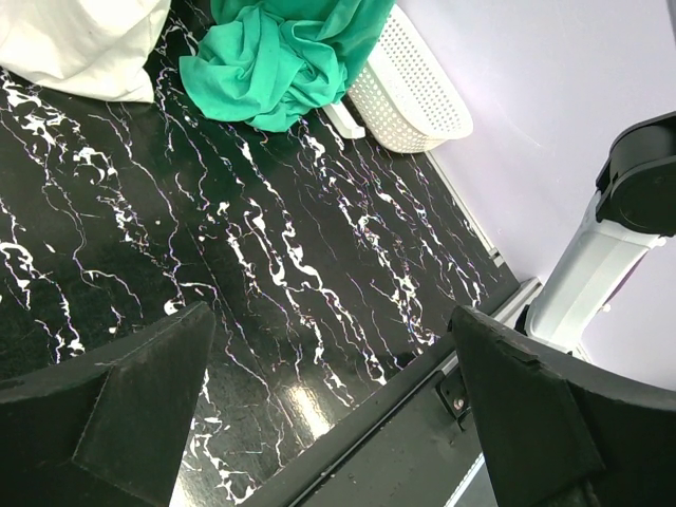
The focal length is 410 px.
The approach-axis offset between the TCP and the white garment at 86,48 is 0.331 meters.
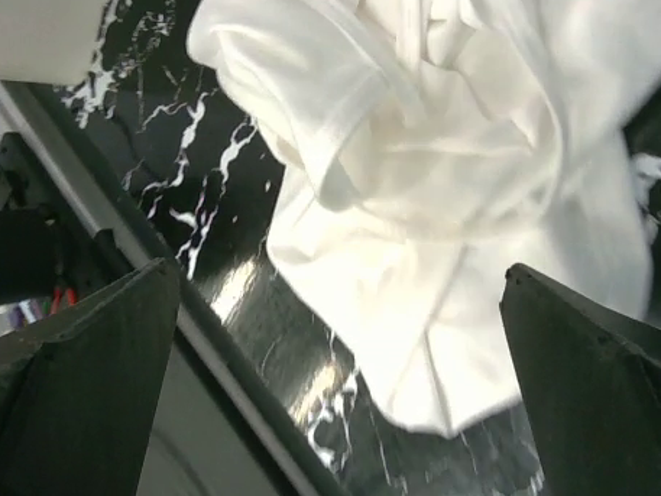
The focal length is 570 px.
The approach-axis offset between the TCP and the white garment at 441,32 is 0.085 meters.
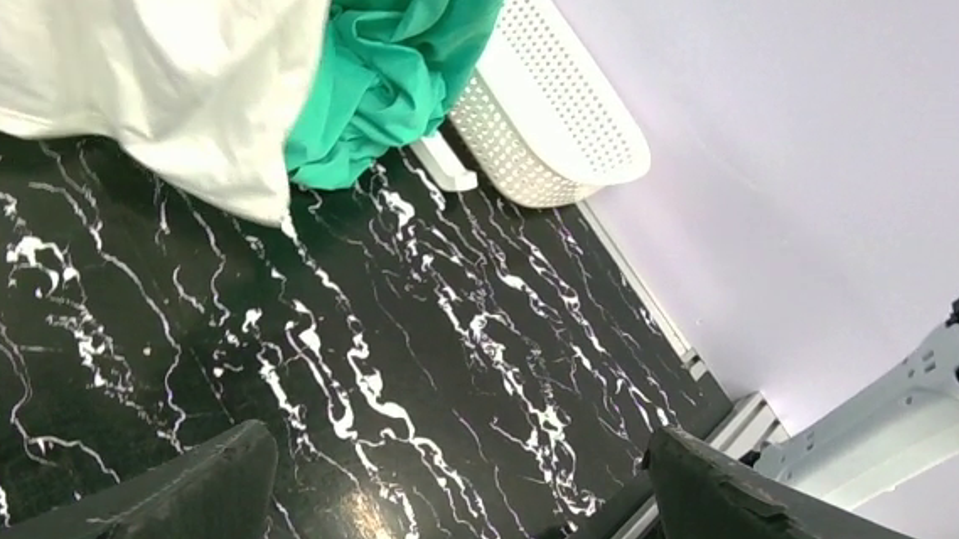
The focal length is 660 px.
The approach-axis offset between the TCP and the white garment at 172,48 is 0.290 meters.
